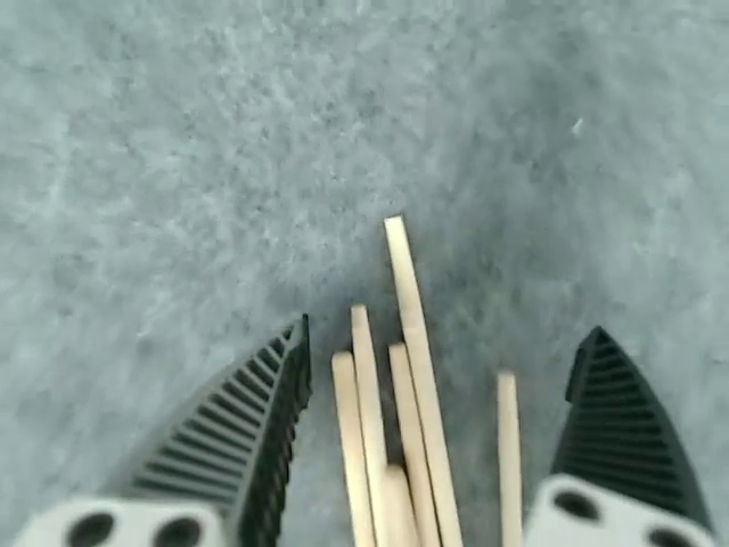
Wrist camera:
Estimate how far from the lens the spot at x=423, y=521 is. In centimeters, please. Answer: 14.1 centimeters
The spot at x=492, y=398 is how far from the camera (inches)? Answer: 5.7 inches
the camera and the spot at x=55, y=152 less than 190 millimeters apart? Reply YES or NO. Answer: YES
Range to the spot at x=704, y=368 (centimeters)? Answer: 15.9 centimeters
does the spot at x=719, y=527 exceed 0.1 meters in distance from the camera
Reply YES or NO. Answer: YES
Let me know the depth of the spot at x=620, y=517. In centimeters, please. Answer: 7.1 centimeters
